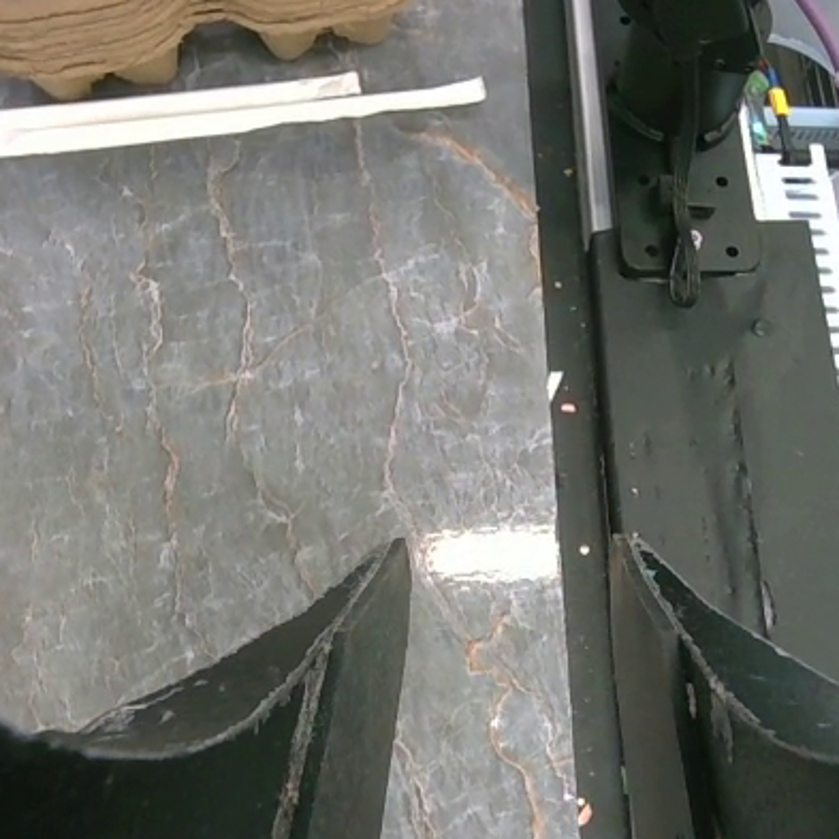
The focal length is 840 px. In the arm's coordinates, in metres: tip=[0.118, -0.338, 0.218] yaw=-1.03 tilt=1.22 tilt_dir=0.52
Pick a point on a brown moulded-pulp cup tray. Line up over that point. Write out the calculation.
Brown moulded-pulp cup tray: at (56, 13)
Spot straight below the gripper: (481, 668)
Offset right in the picture ≈ -0.178 m
Offset up in the picture ≈ 0.249 m
Picture right, in the arm's axes = (cos(yaw), sin(yaw)) = (cos(-1.03), sin(-1.03)) = (0.515, -0.857)
Picture up, in the arm's axes = (-sin(yaw), cos(yaw)) = (0.857, 0.515)
Move = offset right × picture right + offset up × picture up = -0.178 × (0.515, -0.857) + 0.249 × (0.857, 0.515) = (0.122, 0.281) m
Target = tip + move = (0.118, -0.338) + (0.122, 0.281) = (0.240, -0.057) m
Length of the move = √(0.122² + 0.281²) = 0.306 m
Lined up before the move (within 0.02 m)? 0.306 ≥ 0.02, so no
